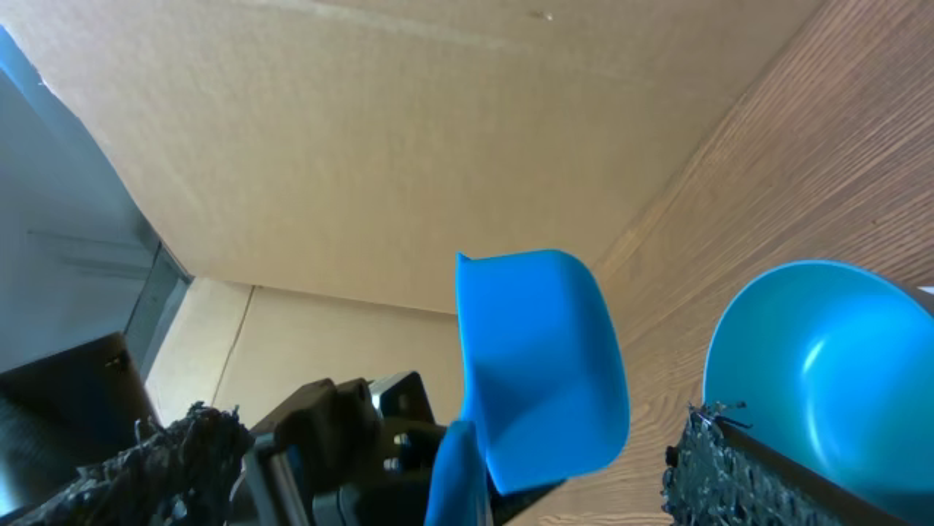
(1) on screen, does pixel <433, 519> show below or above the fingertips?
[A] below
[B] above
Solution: [A]
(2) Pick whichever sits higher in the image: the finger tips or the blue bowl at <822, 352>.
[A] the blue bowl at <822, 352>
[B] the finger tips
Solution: [A]
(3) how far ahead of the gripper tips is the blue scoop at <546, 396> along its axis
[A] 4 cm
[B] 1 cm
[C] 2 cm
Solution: [A]
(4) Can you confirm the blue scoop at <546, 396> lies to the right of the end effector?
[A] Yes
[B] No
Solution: [A]
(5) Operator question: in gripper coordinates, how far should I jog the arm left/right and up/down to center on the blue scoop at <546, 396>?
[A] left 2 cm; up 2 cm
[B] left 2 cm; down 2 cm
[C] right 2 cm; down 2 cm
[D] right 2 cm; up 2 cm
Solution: [C]
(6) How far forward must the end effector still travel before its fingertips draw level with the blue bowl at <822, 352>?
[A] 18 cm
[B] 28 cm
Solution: [A]
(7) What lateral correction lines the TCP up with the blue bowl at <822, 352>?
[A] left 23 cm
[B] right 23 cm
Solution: [B]
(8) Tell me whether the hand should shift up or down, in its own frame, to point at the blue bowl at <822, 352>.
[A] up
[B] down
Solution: [B]
